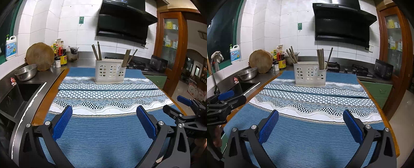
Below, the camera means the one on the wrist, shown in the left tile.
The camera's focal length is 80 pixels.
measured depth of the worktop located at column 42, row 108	10.2 inches
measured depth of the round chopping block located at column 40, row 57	22.7 inches
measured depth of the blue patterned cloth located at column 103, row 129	9.1 inches
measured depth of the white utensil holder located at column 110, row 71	18.2 inches
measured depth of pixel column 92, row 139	7.6 inches
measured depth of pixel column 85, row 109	11.9 inches
